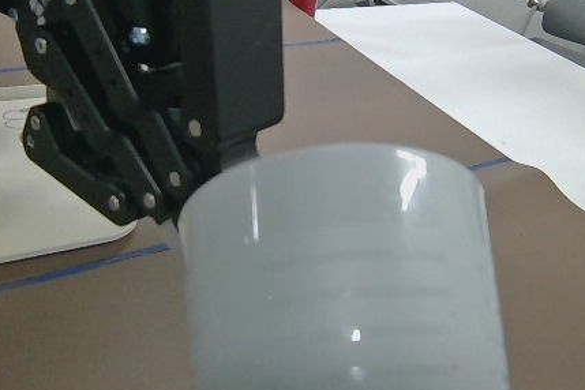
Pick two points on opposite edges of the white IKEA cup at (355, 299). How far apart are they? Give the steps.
Actual size ~ 6.1 cm
Endpoints: (188, 315), (494, 287)
Size in pixels = sqrt((494 - 188)**2 + (315 - 287)**2) = 307 px
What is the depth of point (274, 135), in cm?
80.4
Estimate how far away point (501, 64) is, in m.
1.430
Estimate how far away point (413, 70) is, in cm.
132.4
